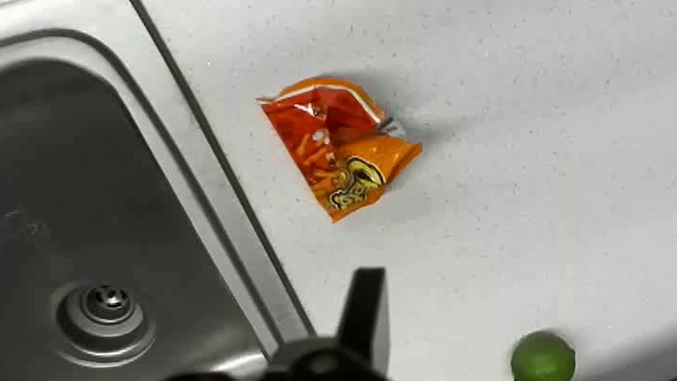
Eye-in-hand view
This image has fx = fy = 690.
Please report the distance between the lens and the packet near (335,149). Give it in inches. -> The depth is 21.2 in.
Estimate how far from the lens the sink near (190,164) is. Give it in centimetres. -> I'd say 57.6 cm.
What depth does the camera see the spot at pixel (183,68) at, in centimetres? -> That's 54.7 cm.
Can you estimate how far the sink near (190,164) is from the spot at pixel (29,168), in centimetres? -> Best guess: 21.3 cm.
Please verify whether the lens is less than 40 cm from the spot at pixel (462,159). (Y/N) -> N
